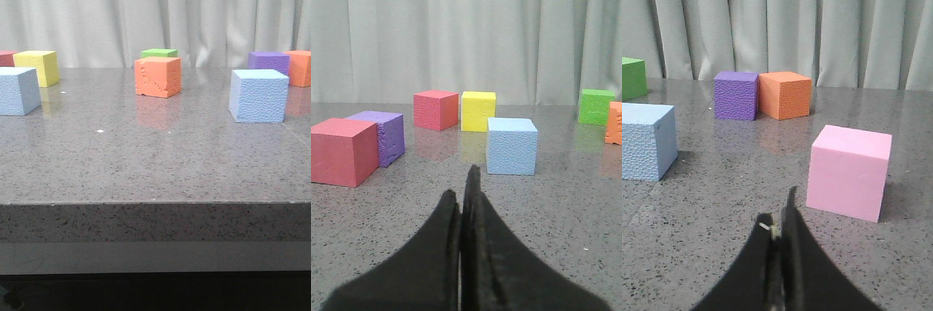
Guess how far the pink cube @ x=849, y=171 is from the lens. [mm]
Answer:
300 millimetres
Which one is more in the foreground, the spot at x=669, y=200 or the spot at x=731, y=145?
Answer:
the spot at x=669, y=200
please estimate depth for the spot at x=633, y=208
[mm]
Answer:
313 millimetres
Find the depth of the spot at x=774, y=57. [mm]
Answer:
748 millimetres
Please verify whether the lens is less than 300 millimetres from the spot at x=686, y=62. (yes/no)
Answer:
no
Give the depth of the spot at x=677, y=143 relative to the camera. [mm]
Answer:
446 millimetres
